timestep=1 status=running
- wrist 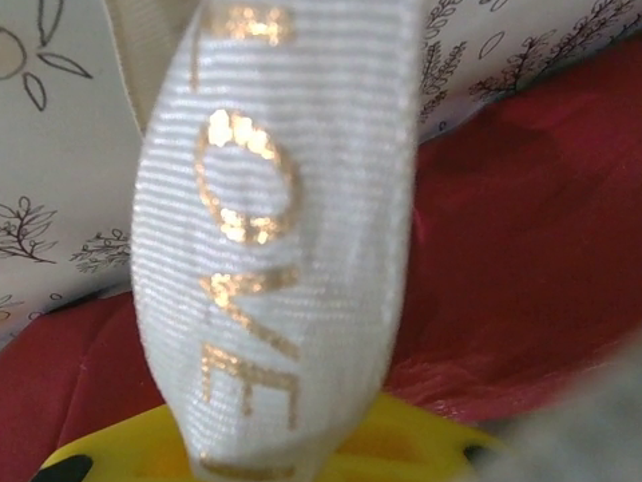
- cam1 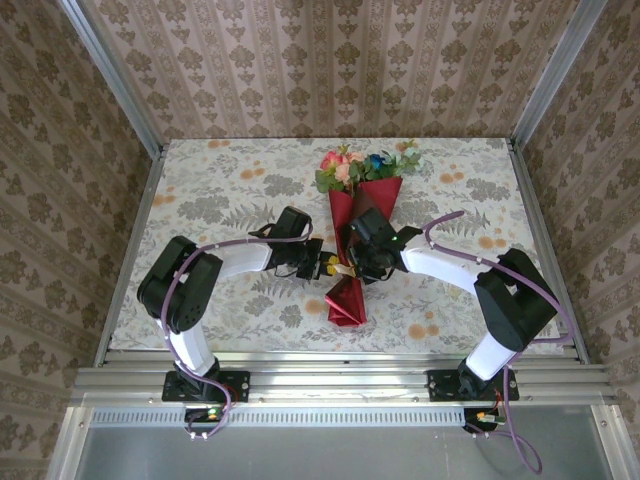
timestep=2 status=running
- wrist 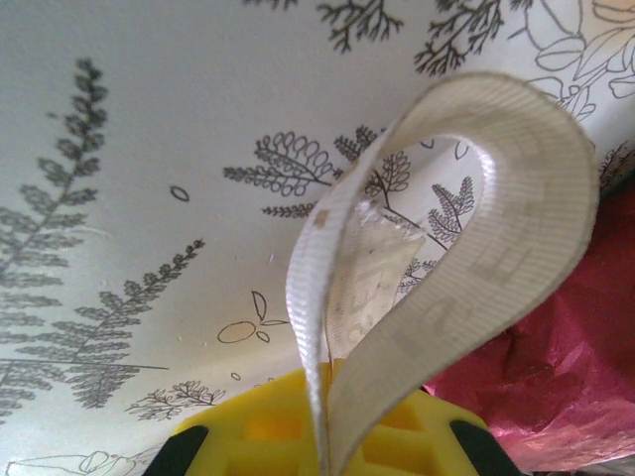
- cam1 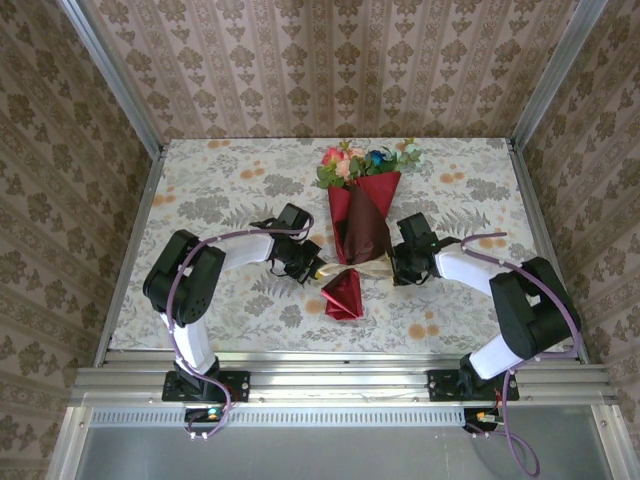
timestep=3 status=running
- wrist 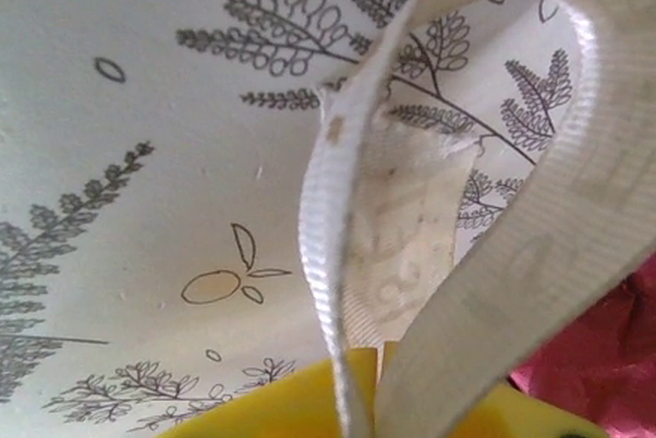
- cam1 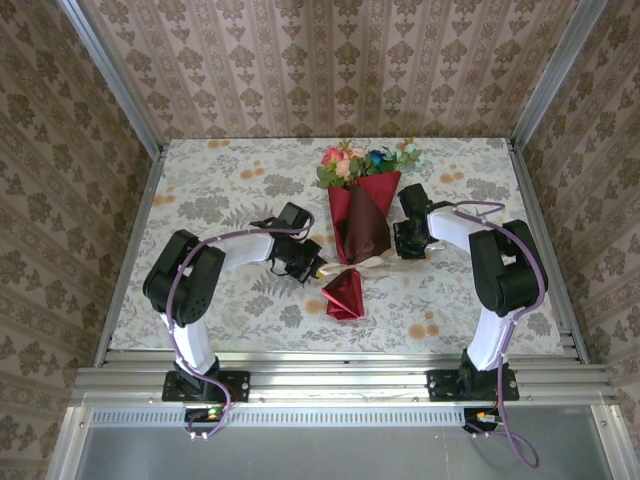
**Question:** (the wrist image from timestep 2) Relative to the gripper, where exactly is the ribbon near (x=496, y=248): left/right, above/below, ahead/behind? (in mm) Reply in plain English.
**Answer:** Approximately 27 mm to the right, 43 mm up and 14 mm back.

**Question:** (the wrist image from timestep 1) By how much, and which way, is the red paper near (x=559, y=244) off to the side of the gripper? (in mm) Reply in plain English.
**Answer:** About 49 mm to the right.

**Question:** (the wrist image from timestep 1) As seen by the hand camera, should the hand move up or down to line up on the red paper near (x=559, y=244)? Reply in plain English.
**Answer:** It's up.

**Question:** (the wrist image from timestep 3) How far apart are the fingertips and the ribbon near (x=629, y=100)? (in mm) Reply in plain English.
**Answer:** Approximately 57 mm.

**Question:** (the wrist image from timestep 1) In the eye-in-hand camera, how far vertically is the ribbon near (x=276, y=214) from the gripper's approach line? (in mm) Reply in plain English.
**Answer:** Estimate: 49 mm up.

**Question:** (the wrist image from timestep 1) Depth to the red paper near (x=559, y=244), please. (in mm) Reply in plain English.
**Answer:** 91 mm, roughly.

